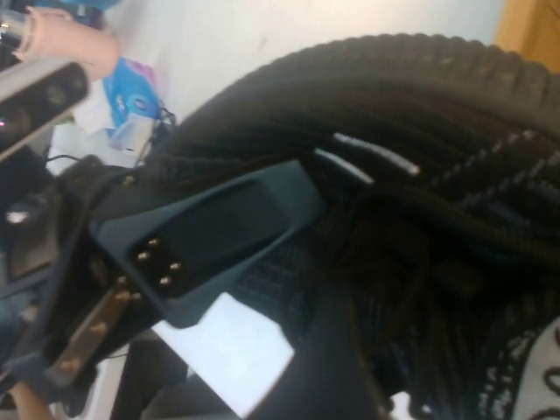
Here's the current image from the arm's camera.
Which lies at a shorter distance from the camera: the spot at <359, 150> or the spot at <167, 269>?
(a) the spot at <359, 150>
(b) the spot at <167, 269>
(a)
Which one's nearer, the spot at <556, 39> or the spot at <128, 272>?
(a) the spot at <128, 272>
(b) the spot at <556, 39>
(a)
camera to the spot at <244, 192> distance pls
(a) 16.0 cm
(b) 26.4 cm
(a)
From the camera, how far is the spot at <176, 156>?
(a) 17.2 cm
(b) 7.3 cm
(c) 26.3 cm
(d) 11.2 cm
(a)
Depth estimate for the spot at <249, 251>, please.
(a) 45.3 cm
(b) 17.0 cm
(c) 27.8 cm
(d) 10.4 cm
(b)
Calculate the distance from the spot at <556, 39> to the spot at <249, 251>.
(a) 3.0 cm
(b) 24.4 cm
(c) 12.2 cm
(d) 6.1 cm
(b)
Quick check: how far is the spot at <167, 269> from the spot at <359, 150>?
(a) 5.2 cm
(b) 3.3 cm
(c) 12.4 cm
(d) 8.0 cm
(d)
